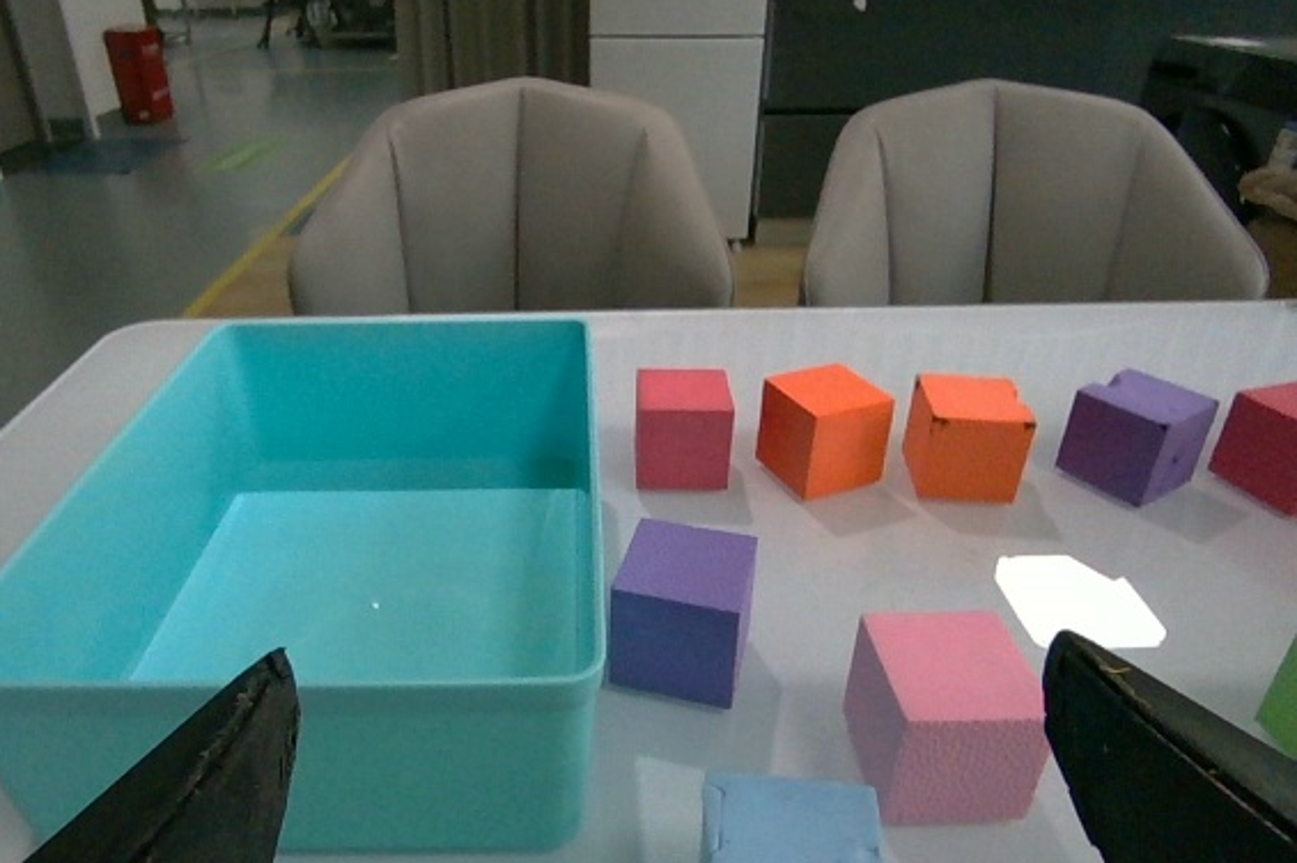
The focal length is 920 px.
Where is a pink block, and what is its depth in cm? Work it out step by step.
Position in the image: (942, 701)
Opposite edges: (943, 614), (947, 823)
Apparent span = √((947 - 943)² + (823 - 614)²) = 209 px
True span ≈ 8.4 cm
Distance from the camera = focal length · true span / apparent span = 920 · 8.4 / 209 = 37.0 cm
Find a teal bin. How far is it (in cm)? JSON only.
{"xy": [356, 494], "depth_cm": 59.4}
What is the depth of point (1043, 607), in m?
0.50
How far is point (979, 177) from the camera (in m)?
1.02
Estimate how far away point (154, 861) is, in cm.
7.1
